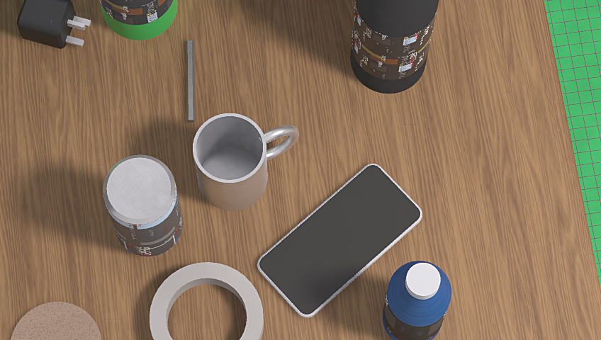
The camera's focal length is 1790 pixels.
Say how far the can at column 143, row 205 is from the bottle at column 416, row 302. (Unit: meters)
0.26 metres.
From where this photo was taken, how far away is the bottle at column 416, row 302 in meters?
1.58 metres.
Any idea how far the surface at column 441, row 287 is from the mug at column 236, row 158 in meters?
0.27 metres.
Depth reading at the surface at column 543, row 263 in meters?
1.72 metres.
